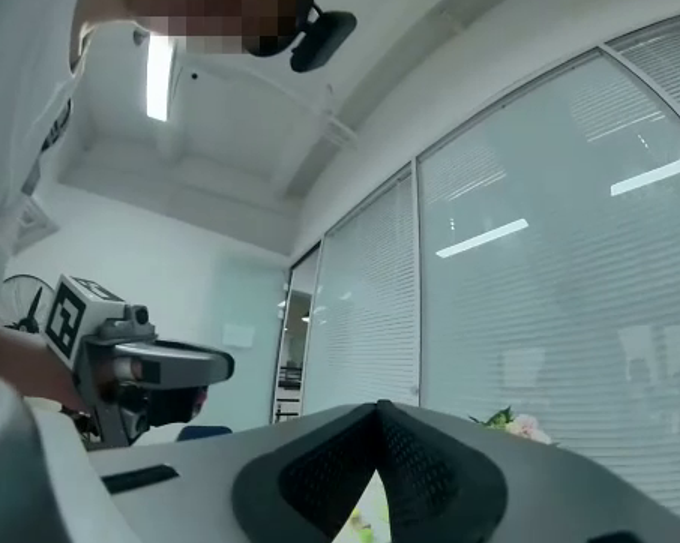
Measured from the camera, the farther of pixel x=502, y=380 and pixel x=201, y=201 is pixel x=201, y=201.
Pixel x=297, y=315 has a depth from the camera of 8.5 ft.
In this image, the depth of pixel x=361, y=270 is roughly 4.3 ft.
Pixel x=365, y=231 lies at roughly 4.6 ft from the camera.
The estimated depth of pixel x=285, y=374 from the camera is 7.7 ft.
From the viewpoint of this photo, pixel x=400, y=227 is 3.6 ft away.
